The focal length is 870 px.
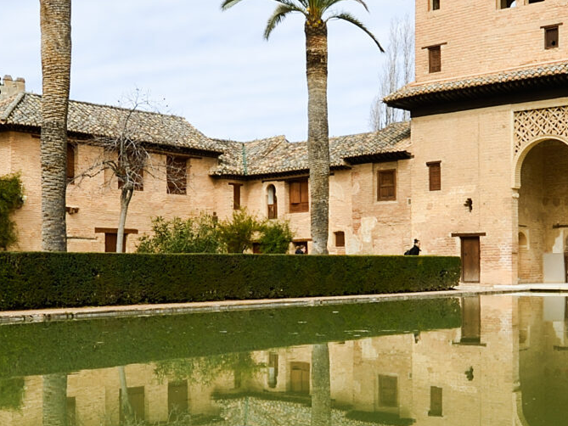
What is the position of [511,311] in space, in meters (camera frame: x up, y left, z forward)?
(-1.86, -4.27, 15.91)

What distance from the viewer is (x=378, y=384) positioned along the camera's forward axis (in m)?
7.54

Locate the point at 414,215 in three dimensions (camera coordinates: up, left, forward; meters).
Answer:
(-0.06, -4.28, 28.09)

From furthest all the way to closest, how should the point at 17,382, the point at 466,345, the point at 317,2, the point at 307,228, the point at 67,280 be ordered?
1. the point at 307,228
2. the point at 317,2
3. the point at 67,280
4. the point at 466,345
5. the point at 17,382

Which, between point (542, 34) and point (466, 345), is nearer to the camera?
point (466, 345)

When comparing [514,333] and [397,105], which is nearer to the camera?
[514,333]

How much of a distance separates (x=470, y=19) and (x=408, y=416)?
900 inches

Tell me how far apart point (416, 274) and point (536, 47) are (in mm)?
8079

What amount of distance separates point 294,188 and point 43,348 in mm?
24200

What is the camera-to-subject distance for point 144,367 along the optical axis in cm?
906

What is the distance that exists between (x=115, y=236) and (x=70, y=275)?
15.6 m

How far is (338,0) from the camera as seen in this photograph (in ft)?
80.8

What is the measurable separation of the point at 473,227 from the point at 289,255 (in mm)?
7977

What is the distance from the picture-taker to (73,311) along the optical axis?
647 inches

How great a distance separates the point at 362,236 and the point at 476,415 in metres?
25.9

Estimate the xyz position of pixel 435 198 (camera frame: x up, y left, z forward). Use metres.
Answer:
(0.45, -4.84, 27.45)

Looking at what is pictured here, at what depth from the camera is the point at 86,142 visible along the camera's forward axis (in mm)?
32273

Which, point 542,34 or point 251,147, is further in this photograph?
point 251,147

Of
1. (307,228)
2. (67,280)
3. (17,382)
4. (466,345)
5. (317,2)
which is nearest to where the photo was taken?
(17,382)

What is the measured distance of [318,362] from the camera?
903 cm

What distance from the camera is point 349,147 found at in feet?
110

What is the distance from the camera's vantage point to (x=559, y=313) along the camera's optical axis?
15.3 meters

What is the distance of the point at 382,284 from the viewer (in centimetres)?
2219
